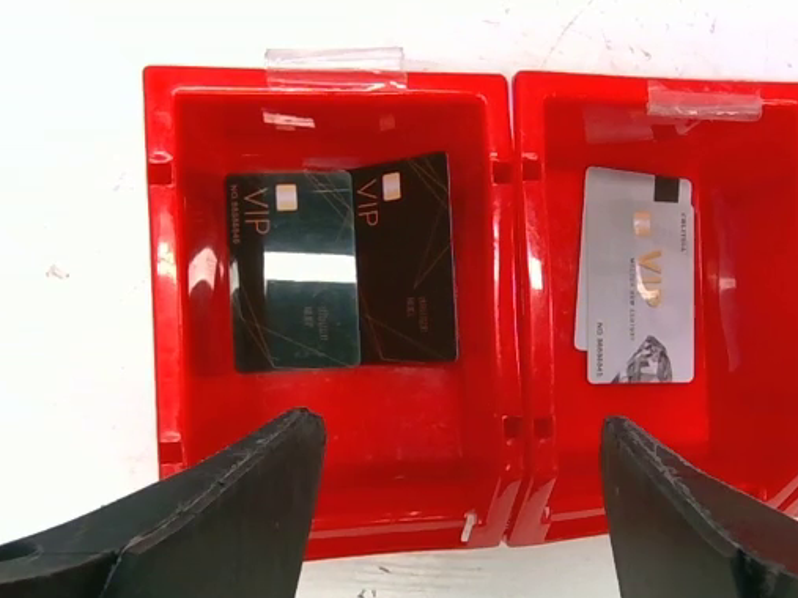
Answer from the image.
> Compared with 90 millimeters, is the white card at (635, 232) wider? Answer yes or no.
no
> Which way must the white card move to be centred horizontally in the photo, right or left?
left
